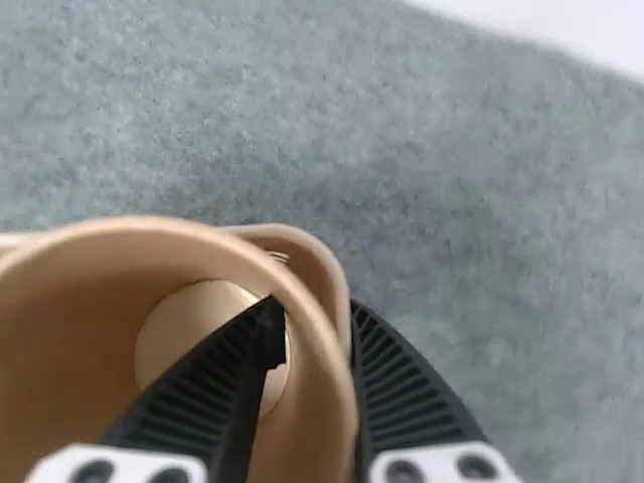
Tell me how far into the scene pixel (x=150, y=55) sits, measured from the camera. The depth is 25.7 centimeters.
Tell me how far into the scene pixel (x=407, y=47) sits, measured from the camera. The depth is 27.0 centimeters.
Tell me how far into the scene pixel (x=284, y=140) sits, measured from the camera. The depth is 25.5 centimeters.
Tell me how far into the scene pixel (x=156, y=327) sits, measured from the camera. The depth is 18.9 centimeters.
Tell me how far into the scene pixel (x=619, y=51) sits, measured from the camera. The depth is 27.7 centimeters.
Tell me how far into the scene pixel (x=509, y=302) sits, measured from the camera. The depth is 25.2 centimeters.
